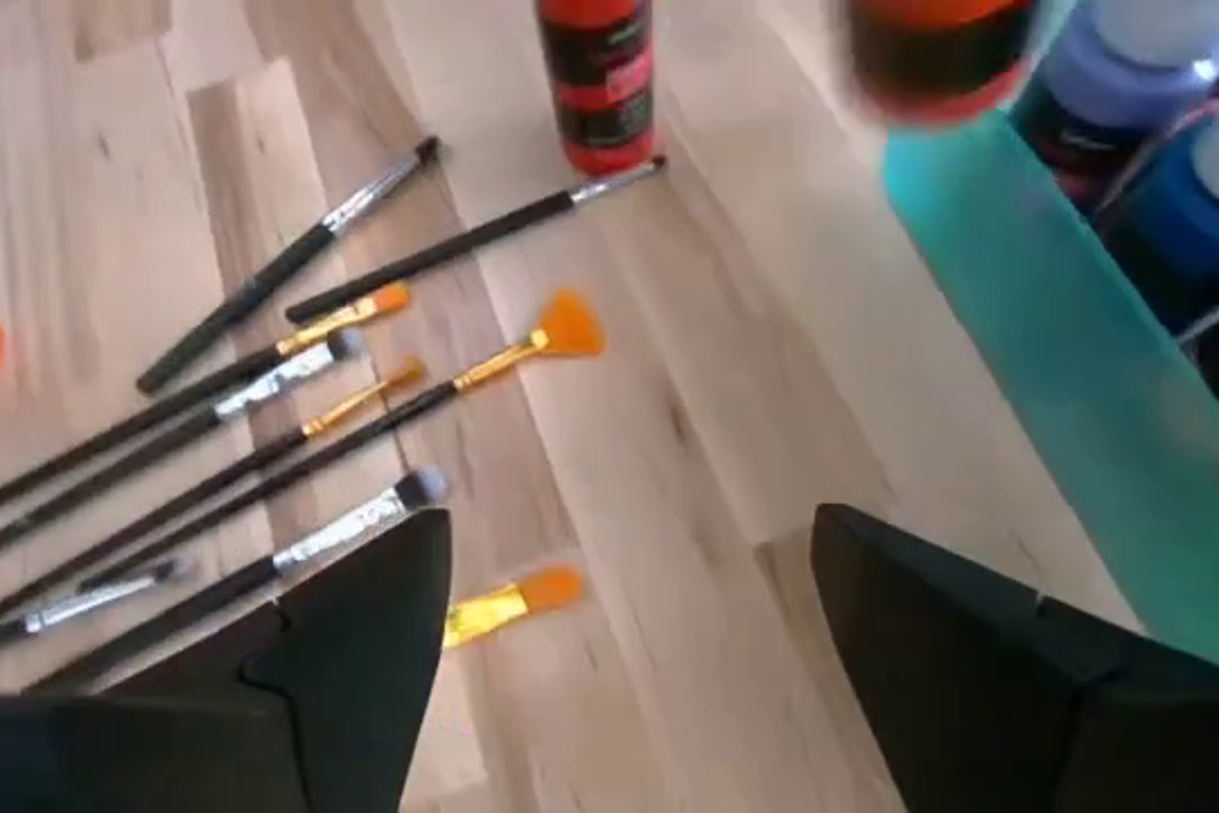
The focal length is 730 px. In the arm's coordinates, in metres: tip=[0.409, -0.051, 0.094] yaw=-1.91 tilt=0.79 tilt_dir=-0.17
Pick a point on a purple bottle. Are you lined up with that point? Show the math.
Purple bottle: at (1127, 75)
Spot straight below the gripper: (675, 623)
Error right in the image ≈ 0.104 m
Error up in the image ≈ 0.101 m
Image right, in the arm's axes = (cos(yaw), sin(yaw)) = (cos(-1.91), sin(-1.91)) = (-0.333, -0.943)
Image up, in the arm's axes = (-sin(yaw), cos(yaw)) = (0.943, -0.333)
Move = error right * image right + error up * image up = 0.104 * (-0.333, -0.943) + 0.101 * (0.943, -0.333) = (0.061, -0.132) m
Goal = tip + move = (0.409, -0.051) + (0.061, -0.132) = (0.470, -0.183) m
Distance to move = sqrt(0.061^2 + (-0.132)^2) = 0.145 m
Lined up (within 0.02 m)? 0.145 >= 0.02, so no
